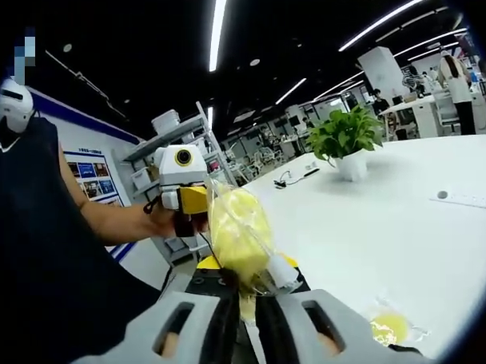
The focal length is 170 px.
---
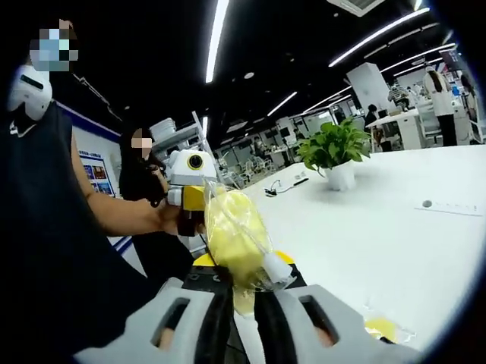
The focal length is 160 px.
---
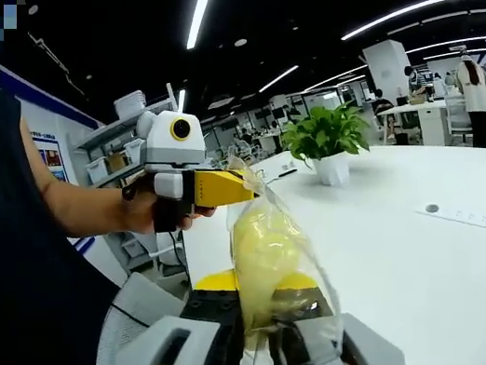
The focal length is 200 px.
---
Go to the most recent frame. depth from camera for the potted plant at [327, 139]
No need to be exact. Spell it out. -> sixty-five centimetres
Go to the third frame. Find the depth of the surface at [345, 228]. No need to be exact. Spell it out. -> forty-six centimetres
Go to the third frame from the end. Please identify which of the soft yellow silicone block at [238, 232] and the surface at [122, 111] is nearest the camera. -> the soft yellow silicone block at [238, 232]
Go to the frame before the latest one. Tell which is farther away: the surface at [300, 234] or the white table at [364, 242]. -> the surface at [300, 234]
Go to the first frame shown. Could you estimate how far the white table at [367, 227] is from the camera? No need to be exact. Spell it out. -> thirty-five centimetres
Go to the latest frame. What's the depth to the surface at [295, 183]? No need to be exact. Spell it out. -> ninety-seven centimetres
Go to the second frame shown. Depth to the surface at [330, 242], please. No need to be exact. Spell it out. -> forty centimetres
